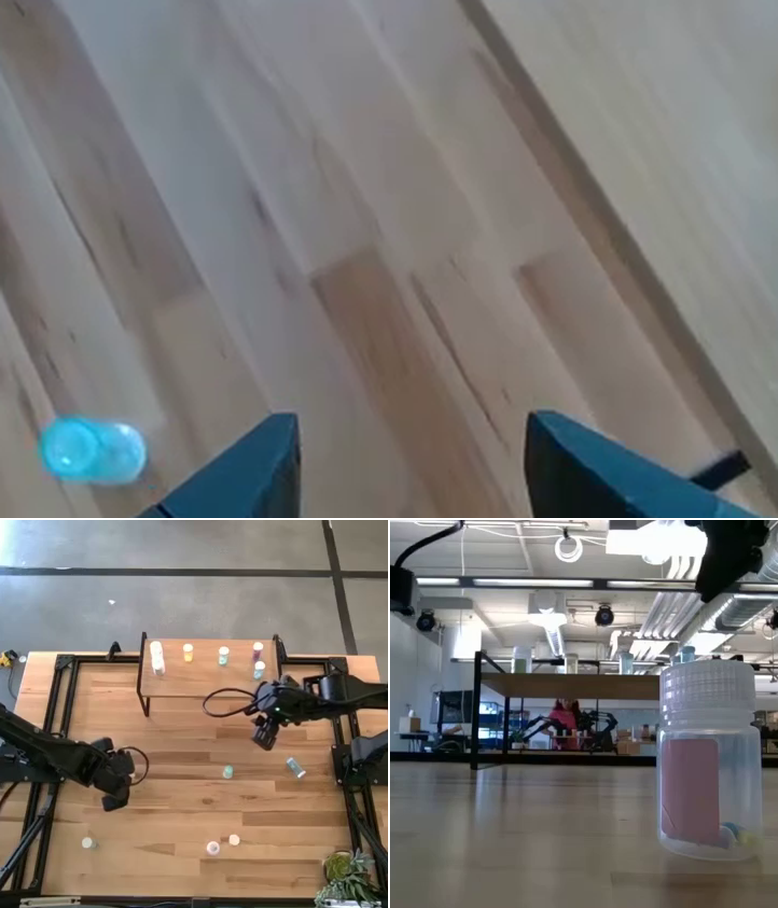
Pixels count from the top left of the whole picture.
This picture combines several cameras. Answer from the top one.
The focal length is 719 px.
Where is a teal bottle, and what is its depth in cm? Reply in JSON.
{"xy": [95, 453], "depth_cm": 27.1}
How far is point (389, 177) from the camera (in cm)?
36.7
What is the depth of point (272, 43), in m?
0.379
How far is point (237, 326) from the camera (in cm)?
34.6
